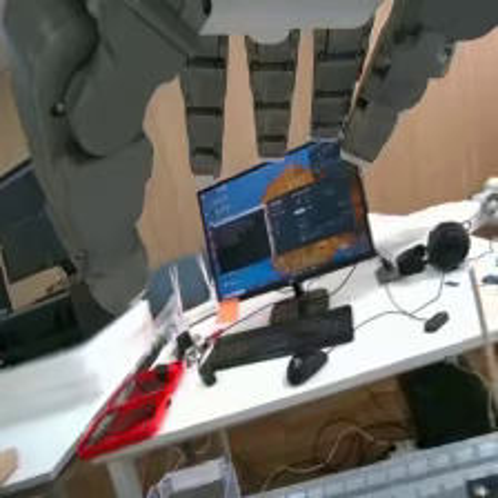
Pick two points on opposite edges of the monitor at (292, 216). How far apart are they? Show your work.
True span ≈ 53.8 cm
Edge pixels: (208, 246), (364, 192)
Span in the image = √((364 − 208)² + (246 − 192)²) = 165 px
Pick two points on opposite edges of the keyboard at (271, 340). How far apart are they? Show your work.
True span ≈ 42.8 cm
Edge pixels: (210, 354), (352, 323)
Span in the image = √((352 − 210)² + (354 − 323)²) = 145 px
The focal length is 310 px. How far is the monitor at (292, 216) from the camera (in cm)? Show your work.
Distance = focal length × true span ÷ span in the image = 310 × 53.8 ÷ 165 = 101.1 cm
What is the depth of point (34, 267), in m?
1.20
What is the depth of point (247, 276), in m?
1.05
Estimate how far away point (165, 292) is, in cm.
259.1
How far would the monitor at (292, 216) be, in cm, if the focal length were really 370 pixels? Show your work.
Distance = focal length × true span ÷ span in the image = 370 × 53.8 ÷ 165 = 120.6 cm
